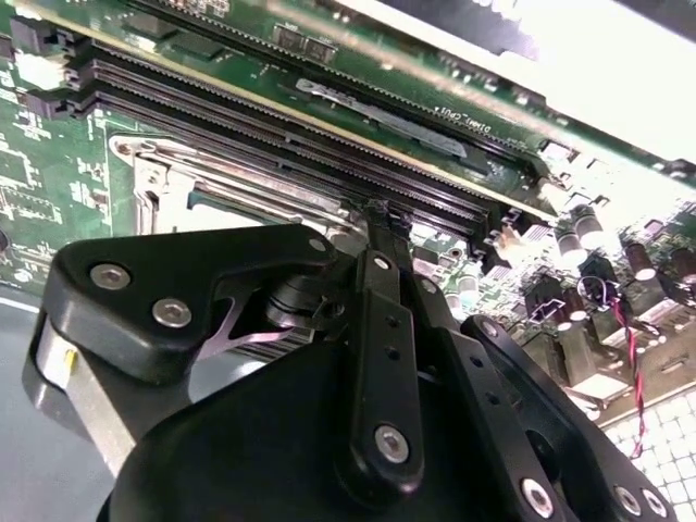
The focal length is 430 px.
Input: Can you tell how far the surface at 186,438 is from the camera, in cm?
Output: 5.7 cm
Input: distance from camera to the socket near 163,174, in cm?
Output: 14.9 cm
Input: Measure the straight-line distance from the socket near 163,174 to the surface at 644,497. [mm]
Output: 156 mm
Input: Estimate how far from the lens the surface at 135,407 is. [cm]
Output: 6.6 cm
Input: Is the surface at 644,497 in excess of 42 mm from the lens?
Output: yep
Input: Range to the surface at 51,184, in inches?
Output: 6.6 in
